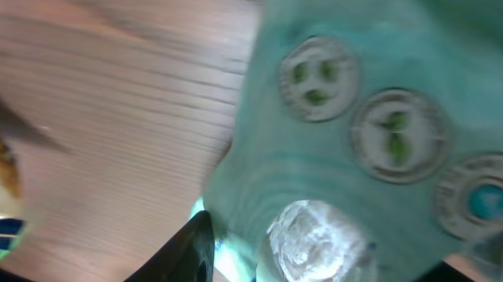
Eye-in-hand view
how do i move the hand so it points straight at the teal packet, left/right and up/down
[m] Format: JSON Use signs: + is right and up. Answer: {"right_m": 0.027, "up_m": 0.040}
